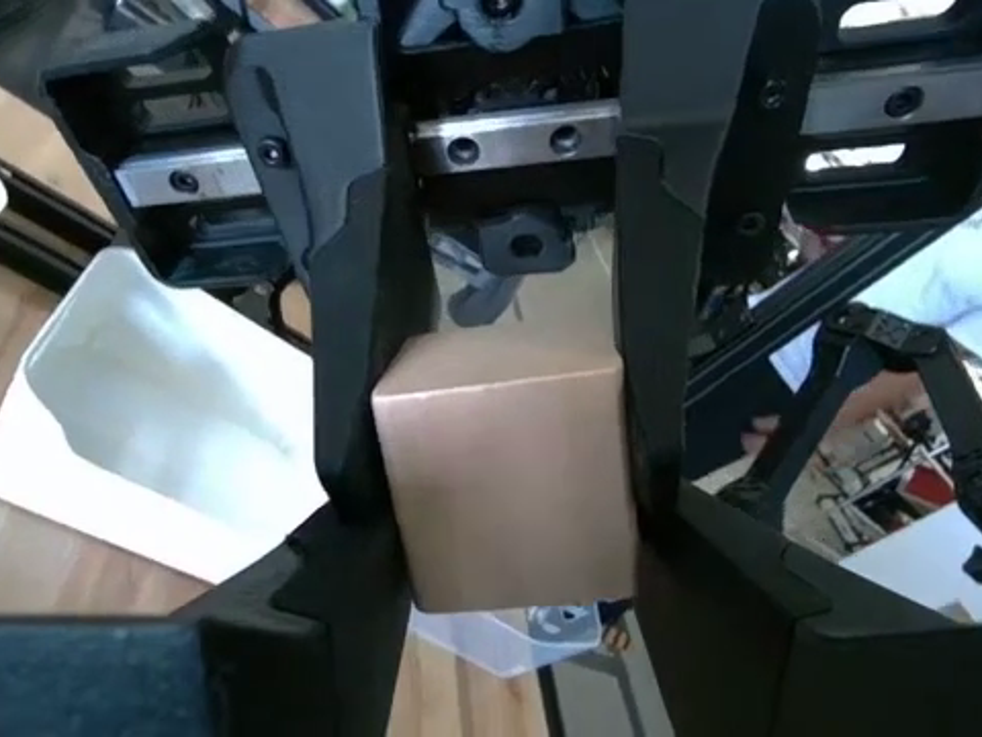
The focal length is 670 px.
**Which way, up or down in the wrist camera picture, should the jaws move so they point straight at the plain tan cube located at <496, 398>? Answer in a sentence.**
It's up.

